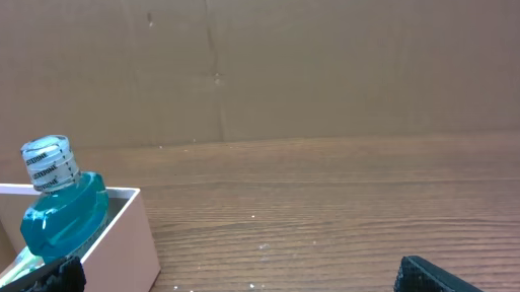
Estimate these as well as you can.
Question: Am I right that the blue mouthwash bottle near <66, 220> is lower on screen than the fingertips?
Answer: No.

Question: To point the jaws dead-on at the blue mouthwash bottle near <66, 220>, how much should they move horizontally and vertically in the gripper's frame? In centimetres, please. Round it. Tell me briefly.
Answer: It's 12 centimetres left and 7 centimetres down.

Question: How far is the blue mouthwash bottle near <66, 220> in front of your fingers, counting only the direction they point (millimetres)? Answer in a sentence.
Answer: Depth-wise, along the approach, the blue mouthwash bottle near <66, 220> lies in front of the fingers by 124 millimetres.

